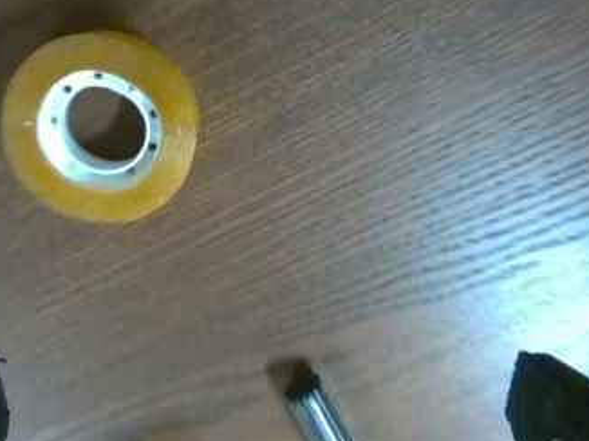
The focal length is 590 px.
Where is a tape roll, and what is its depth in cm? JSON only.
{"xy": [100, 188], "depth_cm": 17.4}
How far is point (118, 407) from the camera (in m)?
0.217
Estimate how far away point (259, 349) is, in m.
0.213
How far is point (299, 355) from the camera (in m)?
0.215
